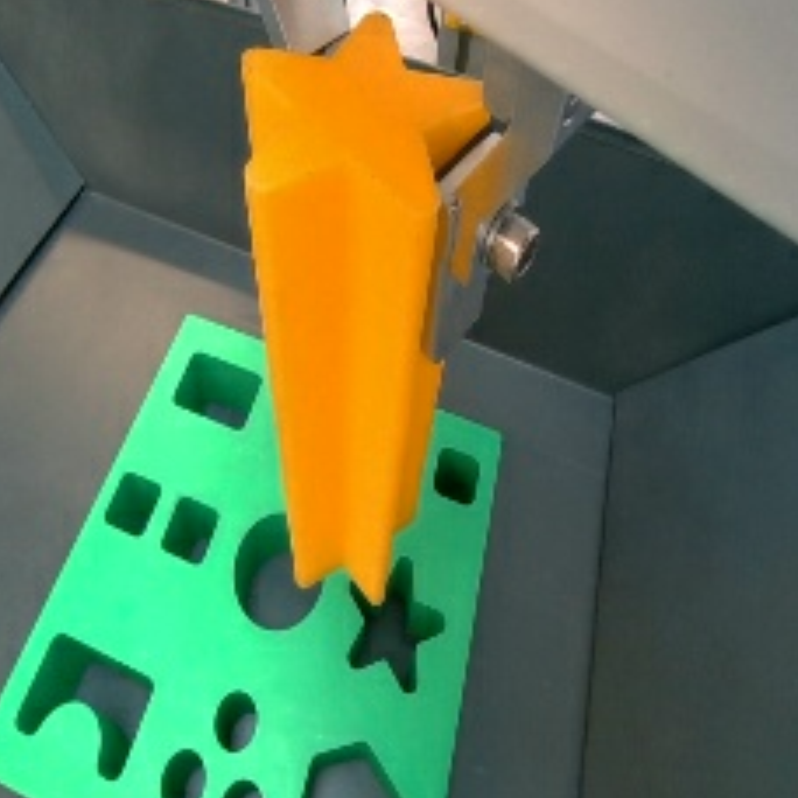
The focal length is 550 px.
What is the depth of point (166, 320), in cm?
45.7
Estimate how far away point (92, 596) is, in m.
0.306
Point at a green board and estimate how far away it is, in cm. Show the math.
Position in the image: (176, 666)
Endpoints: (77, 546), (459, 694)
Apparent size = √((459 - 77)² + (694 - 546)²) = 410 px
Actual size ≈ 22.6 cm
Depth = focal length · actual size / apparent size = 550 · 22.6 / 410 = 30.3 cm
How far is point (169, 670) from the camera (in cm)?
29.0
